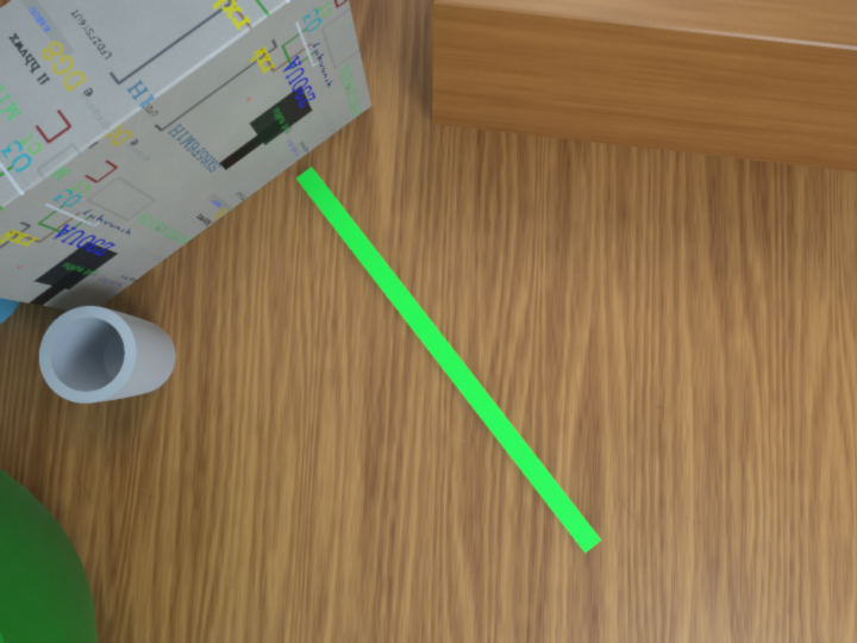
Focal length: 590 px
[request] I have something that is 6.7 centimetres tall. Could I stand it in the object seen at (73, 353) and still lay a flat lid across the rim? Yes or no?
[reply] no
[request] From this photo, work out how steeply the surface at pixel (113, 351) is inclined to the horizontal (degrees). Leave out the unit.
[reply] 0
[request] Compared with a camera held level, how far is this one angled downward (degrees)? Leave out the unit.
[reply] 85
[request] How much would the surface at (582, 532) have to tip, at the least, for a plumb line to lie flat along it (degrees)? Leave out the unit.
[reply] 90
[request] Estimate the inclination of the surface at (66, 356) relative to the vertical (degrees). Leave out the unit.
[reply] 2
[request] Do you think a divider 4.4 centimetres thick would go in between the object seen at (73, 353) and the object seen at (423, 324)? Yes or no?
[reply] yes
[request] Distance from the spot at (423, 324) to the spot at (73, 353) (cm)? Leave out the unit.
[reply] 15.9
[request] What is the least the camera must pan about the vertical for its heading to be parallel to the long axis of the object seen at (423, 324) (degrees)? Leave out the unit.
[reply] 35
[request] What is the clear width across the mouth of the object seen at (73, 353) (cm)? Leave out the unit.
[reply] 3.1
